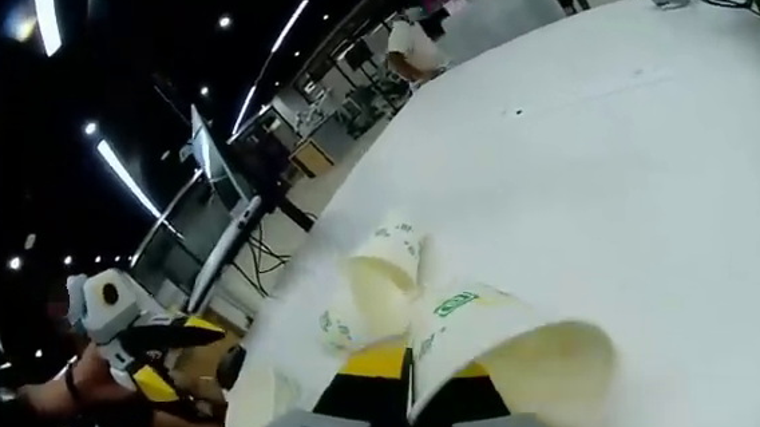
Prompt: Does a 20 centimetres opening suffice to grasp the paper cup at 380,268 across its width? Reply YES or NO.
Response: YES

